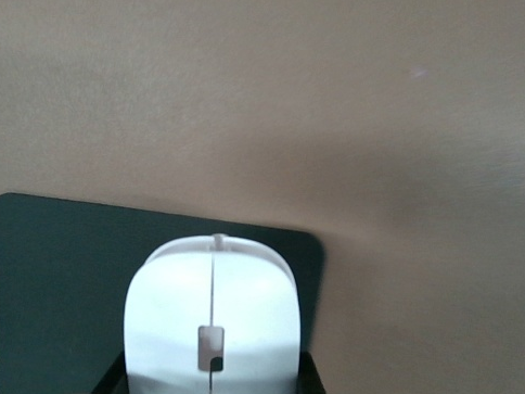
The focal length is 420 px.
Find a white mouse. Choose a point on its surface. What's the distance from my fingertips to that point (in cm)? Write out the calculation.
Where the fingertips would meet: at (214, 387), depth: about 16.4 cm
White mouse: at (212, 315), depth: about 13.0 cm
Forward = object depth - fingertip depth = 13.0 - 16.4 = -3.4 cm
Right of the fingertips: about 0.1 cm
Down from the fingertips: about -3.5 cm
Straight-line distance = sqrt(forward^2 + right^2 + down^2) = sqrt((-3.4)^2 + 0.1^2 + (-3.5)^2) = 4.9 cm
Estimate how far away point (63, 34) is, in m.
0.183
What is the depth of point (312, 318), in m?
0.199
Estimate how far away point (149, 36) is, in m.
0.180
